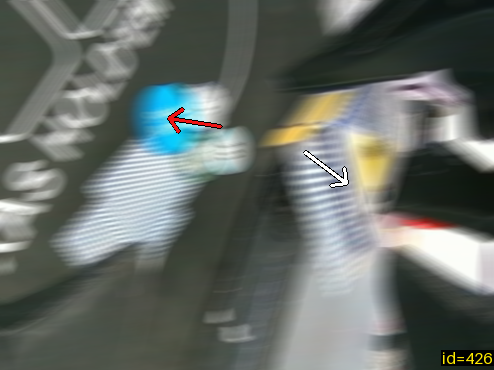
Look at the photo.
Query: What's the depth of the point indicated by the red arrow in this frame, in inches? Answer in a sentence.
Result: It's 13 inches away.
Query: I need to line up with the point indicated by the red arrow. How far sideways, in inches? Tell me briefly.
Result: Roughly 3 inches to the left.
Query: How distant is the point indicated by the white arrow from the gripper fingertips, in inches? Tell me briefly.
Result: Something like 2 inches.
